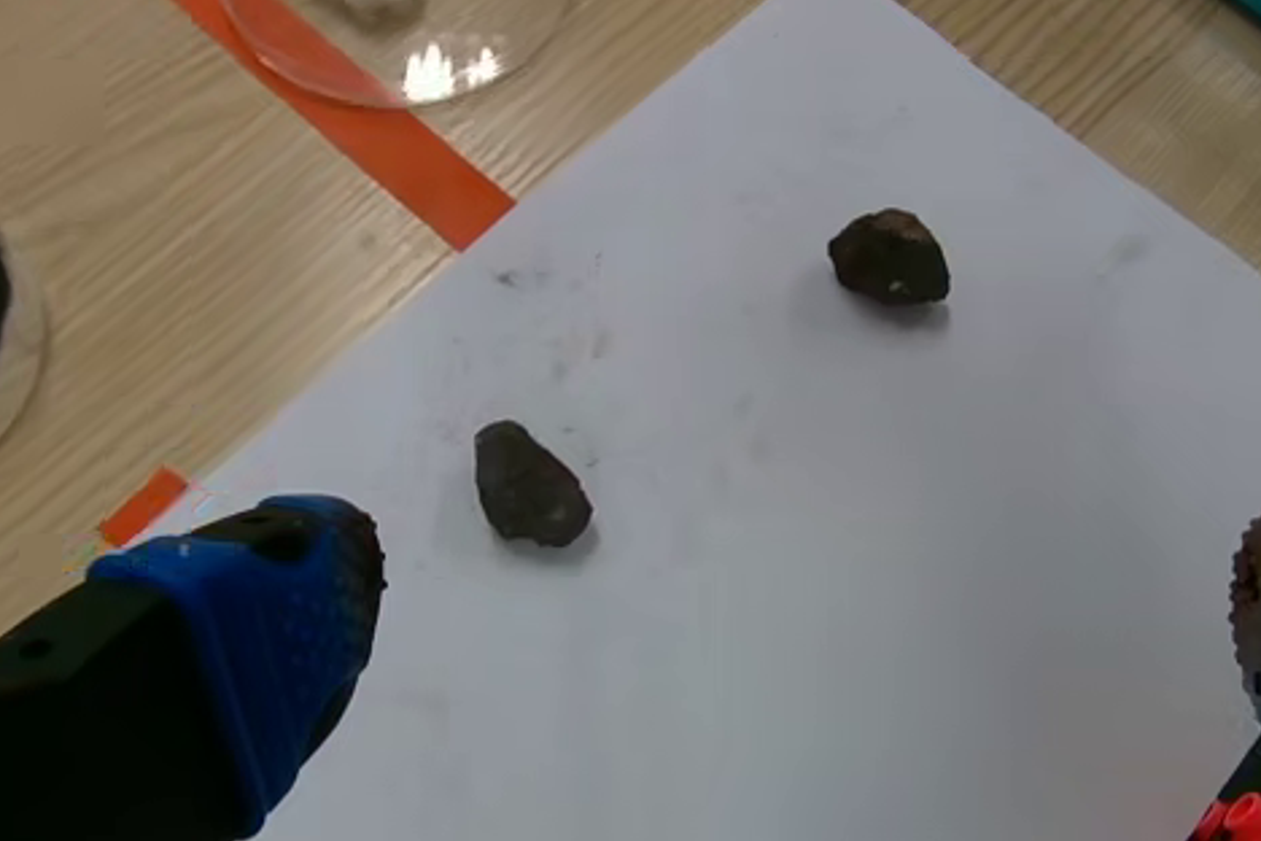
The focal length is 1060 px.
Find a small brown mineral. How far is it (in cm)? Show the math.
Position in the image: (885, 252)
Edge pixels: (837, 274), (939, 248)
Span in the image = √((939 − 837)² + (274 − 248)²) = 105 px
Actual span ≈ 2.4 cm
Distance = focal length × actual span / span in the image = 1060 × 2.4 / 105 = 24.2 cm
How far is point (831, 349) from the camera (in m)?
0.252
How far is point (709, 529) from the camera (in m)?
0.235
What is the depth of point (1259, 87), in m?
0.288
